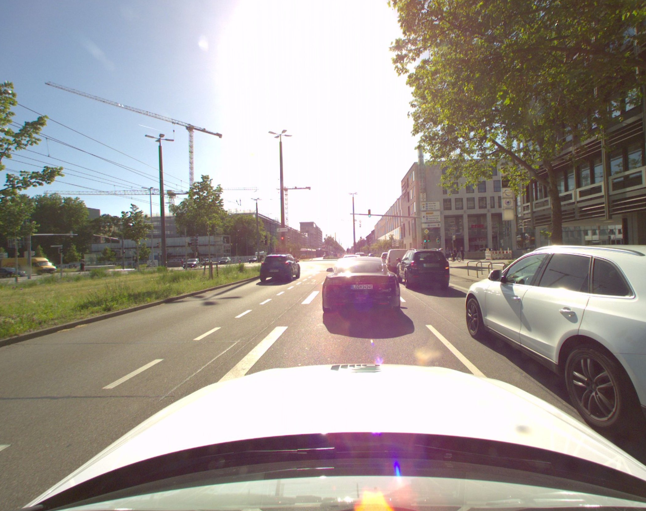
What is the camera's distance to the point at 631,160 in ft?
53.7

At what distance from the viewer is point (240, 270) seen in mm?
21863

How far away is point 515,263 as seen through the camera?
4151 millimetres

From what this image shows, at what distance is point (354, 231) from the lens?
221 feet

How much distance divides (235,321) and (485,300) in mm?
5406

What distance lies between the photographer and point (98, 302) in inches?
372

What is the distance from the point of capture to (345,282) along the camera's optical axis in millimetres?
6748

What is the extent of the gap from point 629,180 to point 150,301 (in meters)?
25.2

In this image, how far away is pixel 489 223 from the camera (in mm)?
62031

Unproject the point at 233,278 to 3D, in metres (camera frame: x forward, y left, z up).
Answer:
(18.19, 5.15, -1.31)

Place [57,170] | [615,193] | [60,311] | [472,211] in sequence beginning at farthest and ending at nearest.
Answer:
1. [472,211]
2. [615,193]
3. [57,170]
4. [60,311]

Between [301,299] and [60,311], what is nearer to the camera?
[60,311]

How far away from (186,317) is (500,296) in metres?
7.12

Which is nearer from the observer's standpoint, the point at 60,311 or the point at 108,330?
the point at 108,330

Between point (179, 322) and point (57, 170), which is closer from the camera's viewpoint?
point (179, 322)

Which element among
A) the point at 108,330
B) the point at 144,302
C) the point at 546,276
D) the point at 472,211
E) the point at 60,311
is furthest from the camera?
the point at 472,211

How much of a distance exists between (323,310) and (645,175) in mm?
19127

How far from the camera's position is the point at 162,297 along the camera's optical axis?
10755 mm

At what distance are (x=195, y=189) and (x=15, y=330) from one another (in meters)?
12.1

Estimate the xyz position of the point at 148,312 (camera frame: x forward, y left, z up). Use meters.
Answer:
(8.77, 4.74, -1.54)

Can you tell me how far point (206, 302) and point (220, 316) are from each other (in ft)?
9.35

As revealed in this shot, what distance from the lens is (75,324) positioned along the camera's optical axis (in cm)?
713

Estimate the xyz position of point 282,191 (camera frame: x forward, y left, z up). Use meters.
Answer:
(32.73, 4.29, 6.80)
